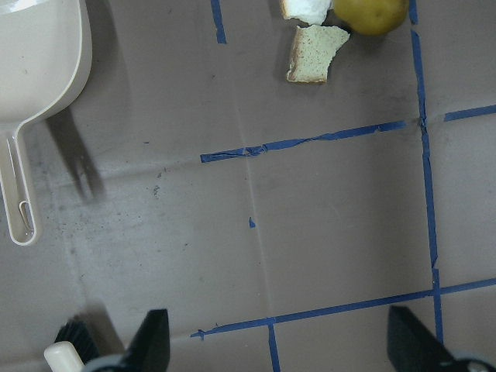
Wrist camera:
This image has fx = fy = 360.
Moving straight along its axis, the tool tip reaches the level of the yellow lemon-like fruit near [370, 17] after 0.262 metres.
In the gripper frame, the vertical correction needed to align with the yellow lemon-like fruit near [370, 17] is 0.216 metres up.
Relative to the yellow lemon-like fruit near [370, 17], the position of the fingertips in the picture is lower.
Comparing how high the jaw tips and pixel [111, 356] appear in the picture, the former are higher.
